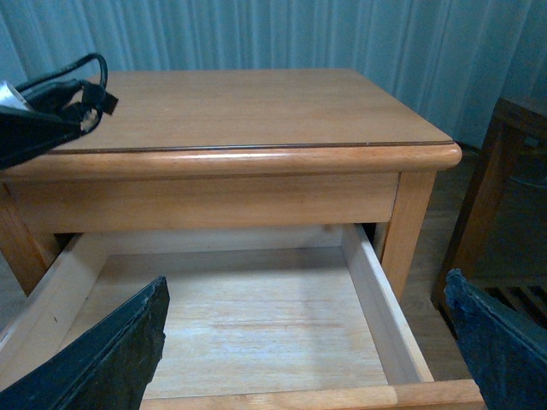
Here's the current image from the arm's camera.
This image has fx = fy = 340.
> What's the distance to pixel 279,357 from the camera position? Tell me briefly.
351 mm from the camera.
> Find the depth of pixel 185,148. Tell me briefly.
Around 305 mm.
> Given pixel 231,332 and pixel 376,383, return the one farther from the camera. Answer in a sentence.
I think pixel 231,332.
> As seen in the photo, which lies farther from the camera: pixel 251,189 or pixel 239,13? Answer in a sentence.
Pixel 239,13 sits farther back.
